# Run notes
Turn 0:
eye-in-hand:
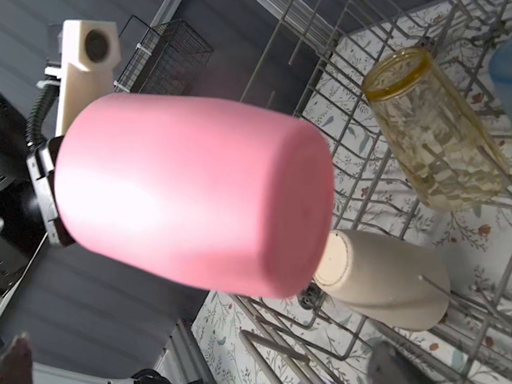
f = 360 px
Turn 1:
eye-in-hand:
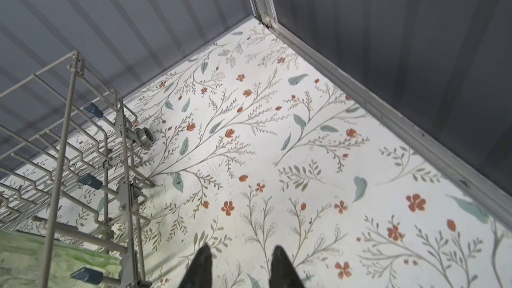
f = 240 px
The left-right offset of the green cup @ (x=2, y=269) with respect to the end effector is 19 cm left.
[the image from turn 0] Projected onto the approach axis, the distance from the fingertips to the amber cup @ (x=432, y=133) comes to 23 cm.
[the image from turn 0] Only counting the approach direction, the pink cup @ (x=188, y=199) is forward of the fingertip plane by 4 cm.
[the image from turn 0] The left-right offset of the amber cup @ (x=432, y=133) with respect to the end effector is 20 cm right.
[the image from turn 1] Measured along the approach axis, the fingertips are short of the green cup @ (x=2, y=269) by 6 cm.
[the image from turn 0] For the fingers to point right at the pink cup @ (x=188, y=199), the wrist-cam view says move up.
